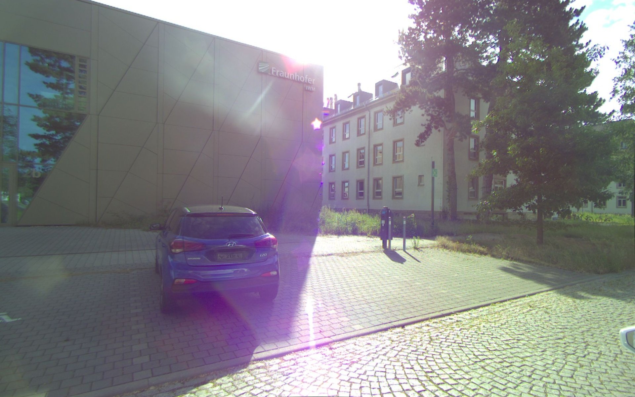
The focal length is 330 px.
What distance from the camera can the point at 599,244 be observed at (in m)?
9.76

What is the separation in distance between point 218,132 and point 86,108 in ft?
19.5

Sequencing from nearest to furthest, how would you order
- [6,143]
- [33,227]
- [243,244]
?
[243,244] < [33,227] < [6,143]

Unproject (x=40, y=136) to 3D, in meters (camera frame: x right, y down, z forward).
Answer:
(-29.51, -6.49, 34.39)

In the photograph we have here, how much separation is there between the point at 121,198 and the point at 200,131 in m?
5.04

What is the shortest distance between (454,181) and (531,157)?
1731 cm

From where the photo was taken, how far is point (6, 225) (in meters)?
12.9

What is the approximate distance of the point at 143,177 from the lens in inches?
631

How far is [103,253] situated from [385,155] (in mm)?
28343

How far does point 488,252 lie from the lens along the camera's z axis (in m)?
10.5

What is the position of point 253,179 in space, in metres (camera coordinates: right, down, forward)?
(-3.85, -1.20, 18.92)

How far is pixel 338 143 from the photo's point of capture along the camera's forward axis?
4053 centimetres

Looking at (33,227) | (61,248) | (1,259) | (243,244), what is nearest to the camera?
(243,244)

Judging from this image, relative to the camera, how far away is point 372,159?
115 ft

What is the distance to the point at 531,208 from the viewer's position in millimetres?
13056

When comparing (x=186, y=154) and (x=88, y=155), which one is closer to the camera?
(x=88, y=155)

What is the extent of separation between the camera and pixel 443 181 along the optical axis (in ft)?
90.4

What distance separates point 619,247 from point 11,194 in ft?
72.7

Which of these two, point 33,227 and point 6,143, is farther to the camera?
point 6,143

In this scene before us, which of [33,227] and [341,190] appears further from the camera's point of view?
[341,190]

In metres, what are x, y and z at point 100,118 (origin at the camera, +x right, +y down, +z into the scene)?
(-10.17, -3.68, 15.10)

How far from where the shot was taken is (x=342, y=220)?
628 inches

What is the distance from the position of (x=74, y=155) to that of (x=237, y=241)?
46.7ft
